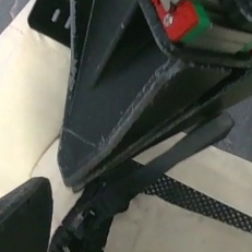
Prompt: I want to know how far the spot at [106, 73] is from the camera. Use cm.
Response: 14.9

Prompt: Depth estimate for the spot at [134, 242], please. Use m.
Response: 0.175

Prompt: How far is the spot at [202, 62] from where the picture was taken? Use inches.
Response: 4.3

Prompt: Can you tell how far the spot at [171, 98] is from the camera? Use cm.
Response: 12.5

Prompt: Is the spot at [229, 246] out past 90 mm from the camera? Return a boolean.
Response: true

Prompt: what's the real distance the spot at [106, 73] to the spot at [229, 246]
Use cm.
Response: 8.1

